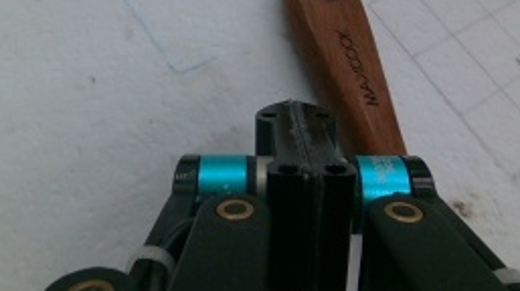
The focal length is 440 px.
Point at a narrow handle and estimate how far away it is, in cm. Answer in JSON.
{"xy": [332, 37], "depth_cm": 13.2}
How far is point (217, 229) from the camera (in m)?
0.060
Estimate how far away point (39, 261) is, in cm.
10.5
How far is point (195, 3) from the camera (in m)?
0.144
